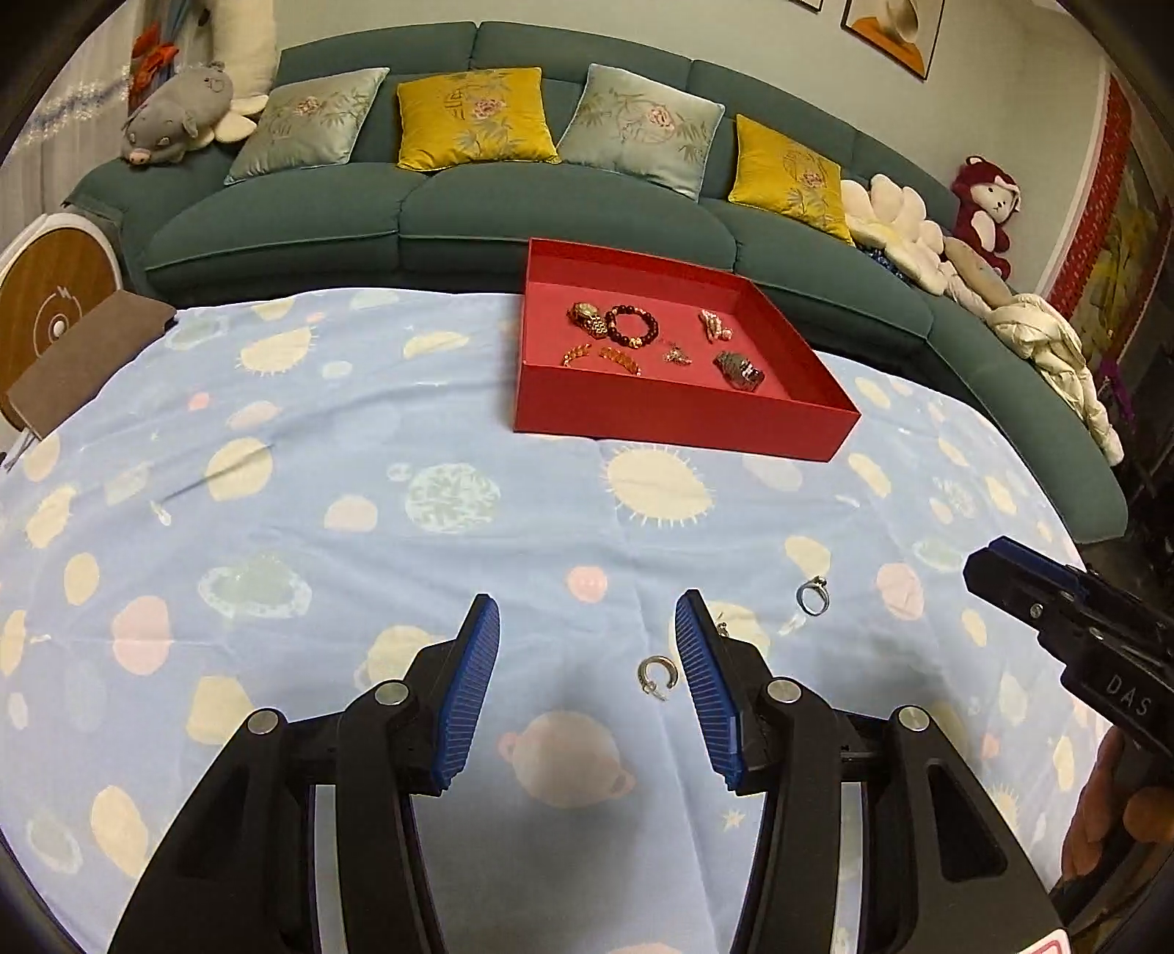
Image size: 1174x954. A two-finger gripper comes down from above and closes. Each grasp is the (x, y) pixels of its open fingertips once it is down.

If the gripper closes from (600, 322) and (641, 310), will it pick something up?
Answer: No

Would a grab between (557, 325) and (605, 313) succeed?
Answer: Yes

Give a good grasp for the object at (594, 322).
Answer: [[567, 329], [607, 315]]

